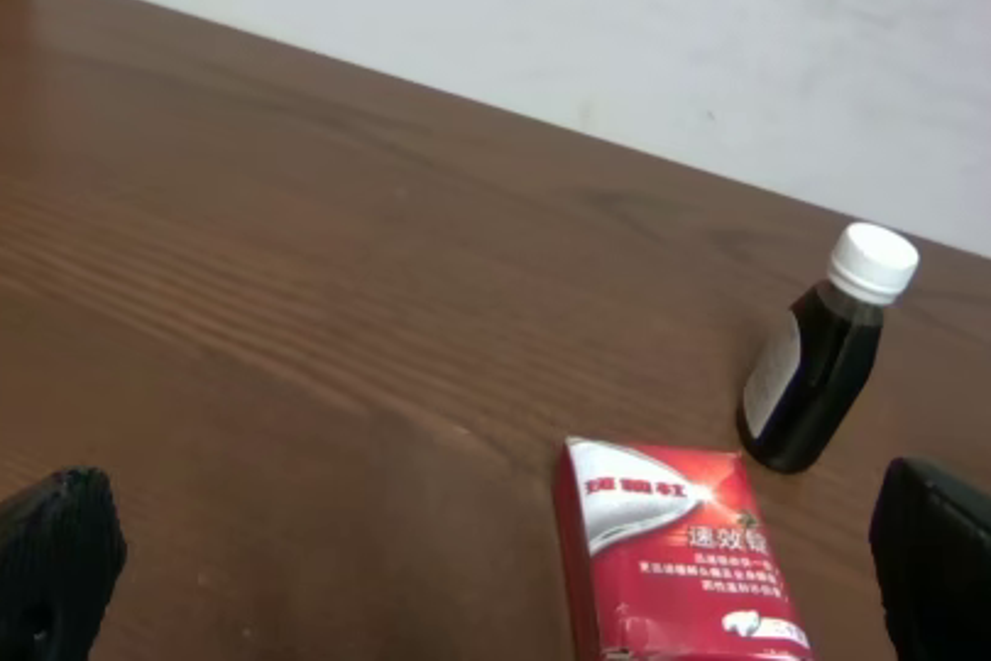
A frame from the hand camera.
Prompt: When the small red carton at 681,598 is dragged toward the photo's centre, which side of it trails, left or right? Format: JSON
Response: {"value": "right"}

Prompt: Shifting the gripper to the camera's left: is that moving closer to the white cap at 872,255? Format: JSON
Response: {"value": "no"}

